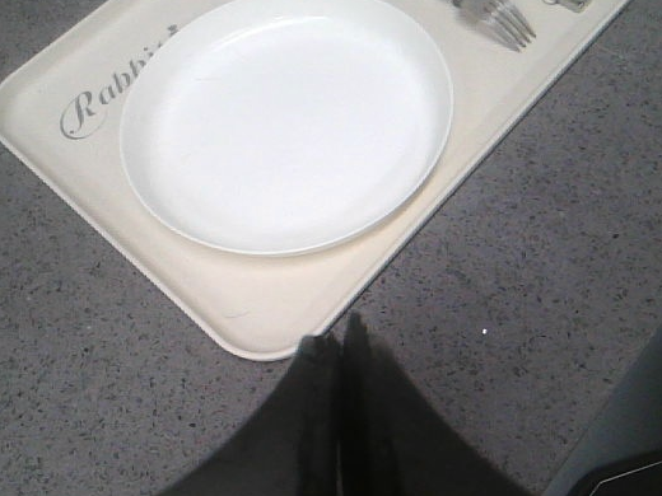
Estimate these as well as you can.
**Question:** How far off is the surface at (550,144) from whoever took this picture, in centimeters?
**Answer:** 33.4

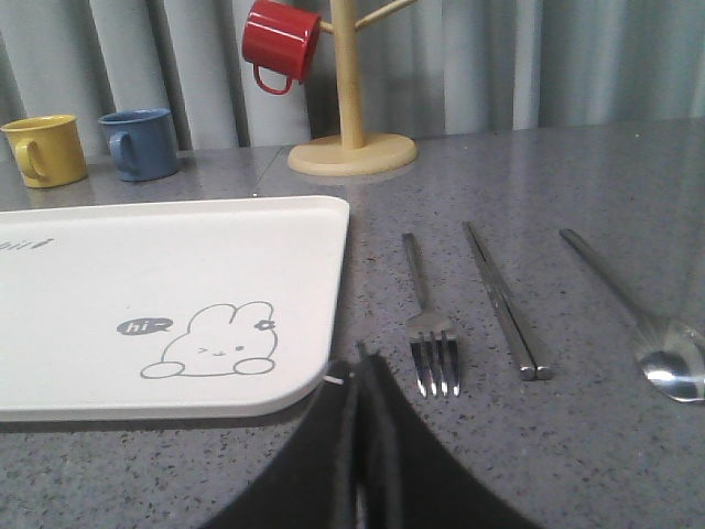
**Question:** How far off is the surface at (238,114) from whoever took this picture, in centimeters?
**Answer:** 71.9

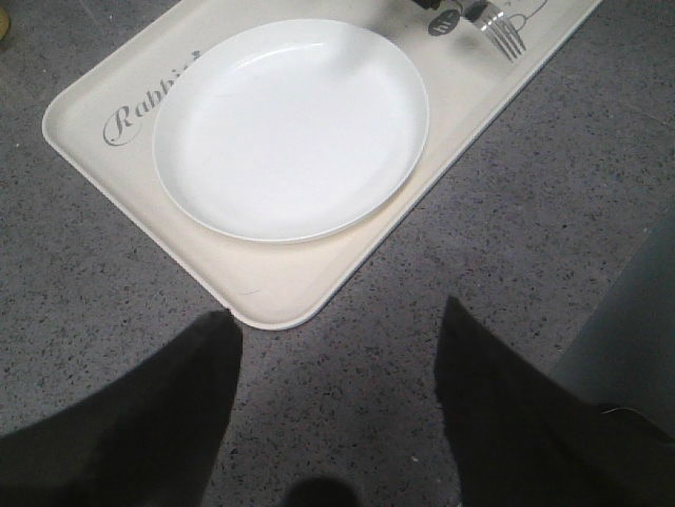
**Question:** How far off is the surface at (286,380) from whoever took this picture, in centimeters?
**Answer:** 28.3

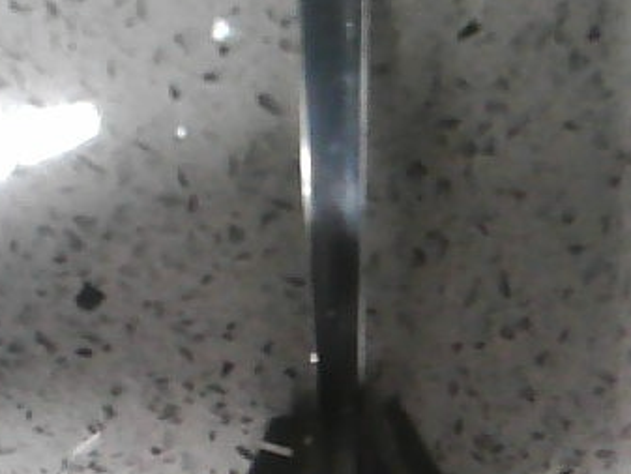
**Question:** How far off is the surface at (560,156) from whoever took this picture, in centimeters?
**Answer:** 11.2

